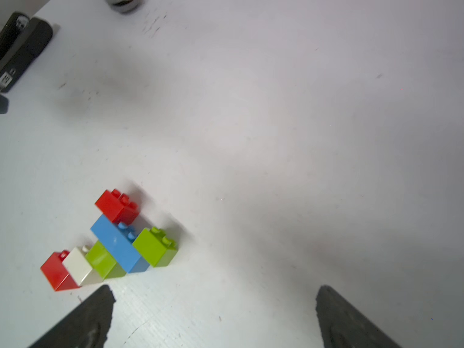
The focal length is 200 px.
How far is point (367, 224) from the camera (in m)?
0.20
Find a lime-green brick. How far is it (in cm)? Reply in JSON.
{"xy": [154, 245], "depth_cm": 19.2}
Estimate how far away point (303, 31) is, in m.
0.29
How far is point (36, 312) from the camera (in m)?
0.22
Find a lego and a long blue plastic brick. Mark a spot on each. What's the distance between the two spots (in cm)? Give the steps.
Lego: pixel (115, 205), depth ≈ 21.1 cm
Long blue plastic brick: pixel (115, 237), depth ≈ 19.9 cm
Offset in the image plane ≈ 2.8 cm
Depth offset = 21.1 - 19.9 = 1.2 cm
Straight-line distance = sqrt(offset in the image plane^2 + depth offset^2) = sqrt(2.8^2 + 1.2^2) = 3.0 cm
